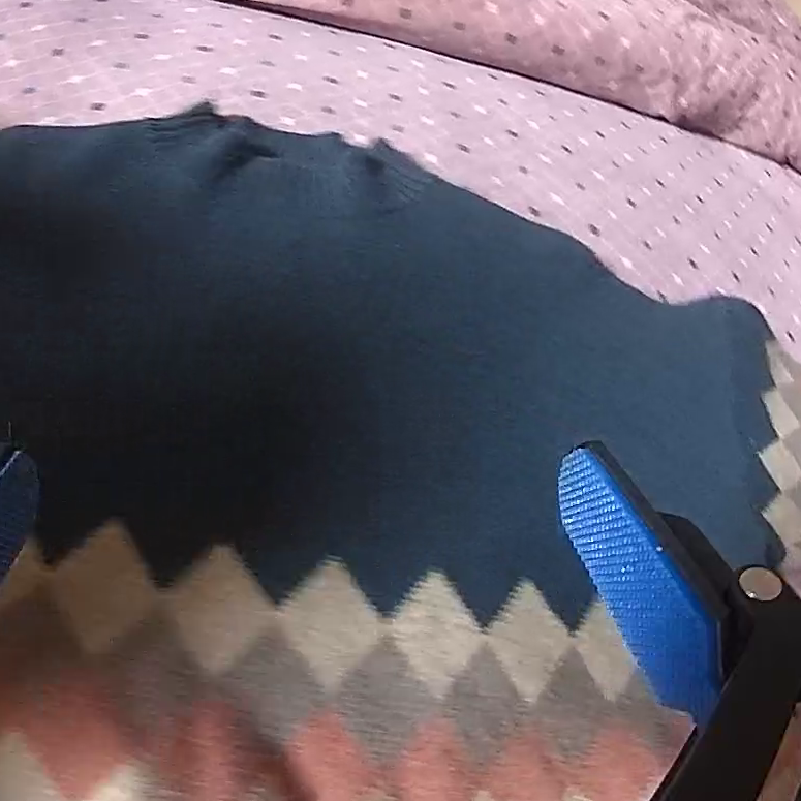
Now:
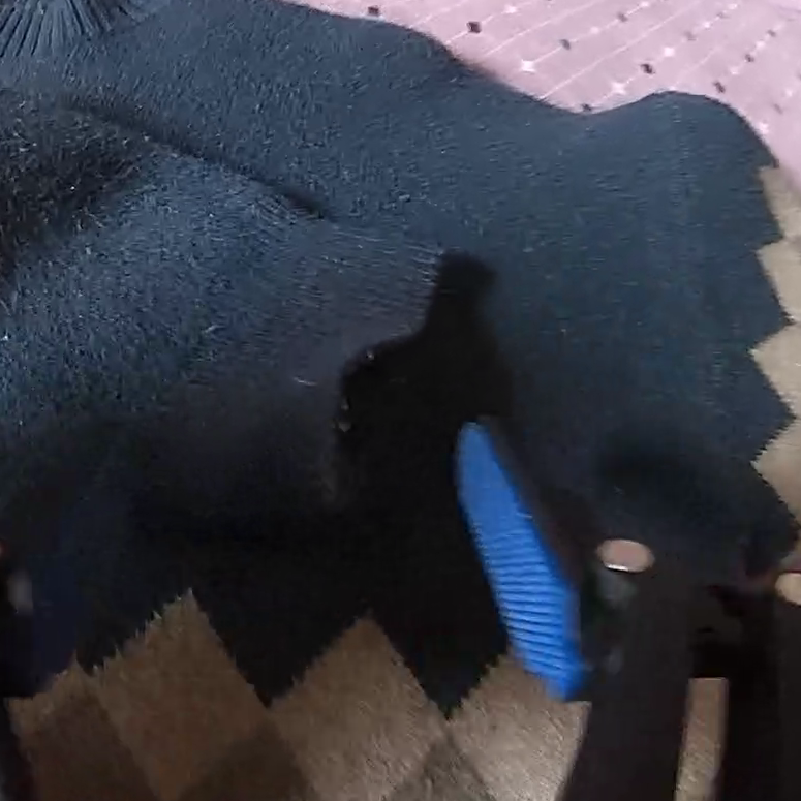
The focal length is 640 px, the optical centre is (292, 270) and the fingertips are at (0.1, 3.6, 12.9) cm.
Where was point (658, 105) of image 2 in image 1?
[715, 304]
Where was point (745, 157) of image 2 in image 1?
[758, 337]
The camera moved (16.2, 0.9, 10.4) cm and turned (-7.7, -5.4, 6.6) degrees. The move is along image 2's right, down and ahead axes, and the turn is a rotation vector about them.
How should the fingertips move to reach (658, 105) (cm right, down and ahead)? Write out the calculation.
Same point in image 1: (715, 304)
Lens distortion: too large to triangulate
Depth: about 22.7 cm
Right of the camera: about 15.2 cm
Down from the camera: about -6.8 cm
From the fingertips = (right, down, depth) - fingertips = (15.2, -6.8, 22.7) - (0.1, 3.6, 12.9) = (15.1, -10.4, 9.8) cm
Between the fingers? no
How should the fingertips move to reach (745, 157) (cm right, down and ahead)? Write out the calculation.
Same point in image 1: (758, 337)
Lens distortion: too large to triangulate
Depth: about 21.6 cm
Right of the camera: about 19.1 cm
Down from the camera: about -4.8 cm
From the fingertips = (right, down, depth) - fingertips = (19.1, -4.8, 21.6) - (0.1, 3.6, 12.9) = (19.0, -8.4, 8.7) cm
Between the fingers? no
